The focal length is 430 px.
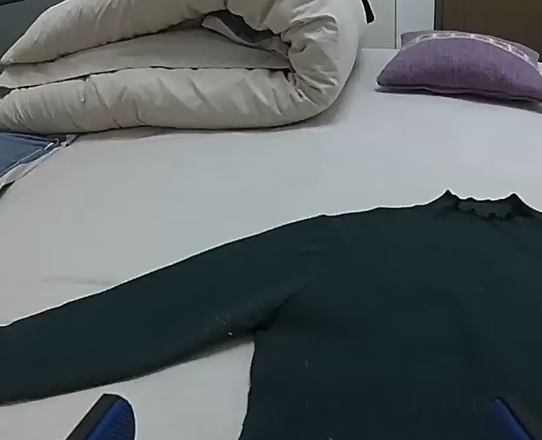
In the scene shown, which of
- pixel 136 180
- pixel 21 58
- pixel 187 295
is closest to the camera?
pixel 187 295

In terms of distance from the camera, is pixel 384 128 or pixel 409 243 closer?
pixel 409 243

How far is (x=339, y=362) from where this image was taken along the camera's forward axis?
0.313 metres

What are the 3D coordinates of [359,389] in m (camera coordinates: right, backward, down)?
(0.064, -0.288, 0.124)

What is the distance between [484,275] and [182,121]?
0.628 meters

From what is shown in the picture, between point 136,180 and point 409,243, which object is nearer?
point 409,243

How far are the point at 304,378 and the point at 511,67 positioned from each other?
2.872 feet

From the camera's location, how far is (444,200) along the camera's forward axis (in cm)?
49.8

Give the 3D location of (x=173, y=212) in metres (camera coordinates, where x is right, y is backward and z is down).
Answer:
(-0.130, -0.557, -0.011)

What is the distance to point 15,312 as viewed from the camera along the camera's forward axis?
1.362 feet

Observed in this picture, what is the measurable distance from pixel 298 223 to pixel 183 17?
1.812 feet

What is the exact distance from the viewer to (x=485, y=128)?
2.393 feet

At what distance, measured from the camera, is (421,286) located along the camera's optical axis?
0.372 meters

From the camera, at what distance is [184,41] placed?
2.674ft

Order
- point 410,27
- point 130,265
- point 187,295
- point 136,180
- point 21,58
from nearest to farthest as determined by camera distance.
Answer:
point 187,295, point 130,265, point 136,180, point 21,58, point 410,27

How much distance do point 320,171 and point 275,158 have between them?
8.9 cm

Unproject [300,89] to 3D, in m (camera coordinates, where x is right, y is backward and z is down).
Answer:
(0.049, -0.738, -0.235)

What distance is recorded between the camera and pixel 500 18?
2386 millimetres

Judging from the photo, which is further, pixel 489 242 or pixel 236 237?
pixel 236 237

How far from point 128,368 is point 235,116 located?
1.801ft

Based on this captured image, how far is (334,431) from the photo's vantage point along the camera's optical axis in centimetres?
26.1

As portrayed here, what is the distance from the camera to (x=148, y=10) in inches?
29.98

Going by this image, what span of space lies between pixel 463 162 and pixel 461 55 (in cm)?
40.9
